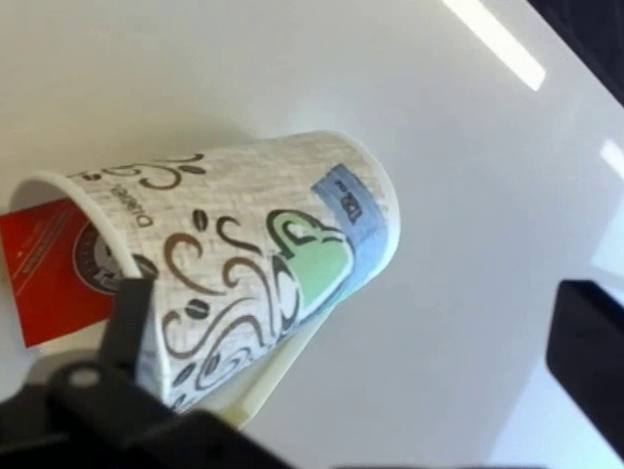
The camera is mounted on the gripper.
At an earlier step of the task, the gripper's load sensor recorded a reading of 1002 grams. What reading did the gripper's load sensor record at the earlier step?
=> The load sensor recorded a reading of 1002 grams.
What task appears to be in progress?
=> A gripper appears to be handling or approaching items on a pale surface, although the exact goal is not clear.
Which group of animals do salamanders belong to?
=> Amphibians
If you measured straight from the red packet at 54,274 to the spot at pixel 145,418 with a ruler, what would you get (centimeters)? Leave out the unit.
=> 16
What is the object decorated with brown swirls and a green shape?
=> It is a disposable cup lying on its side.
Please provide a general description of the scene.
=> A patterned cup lies on its side on a glossy, pale surface, with a red item bearing a dark round emblem at its open end. Dark parts, apparently belonging to a gripper, appear along the lower and right edges of the photo. Bright reflections are visible on the surface toward the upper right.
